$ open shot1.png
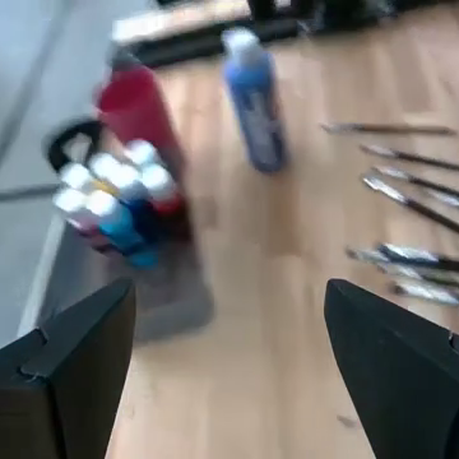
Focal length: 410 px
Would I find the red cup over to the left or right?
Left
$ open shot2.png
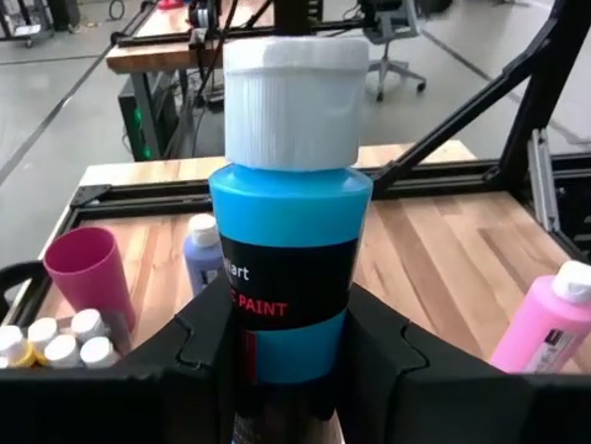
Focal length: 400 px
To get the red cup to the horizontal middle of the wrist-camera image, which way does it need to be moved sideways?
Right
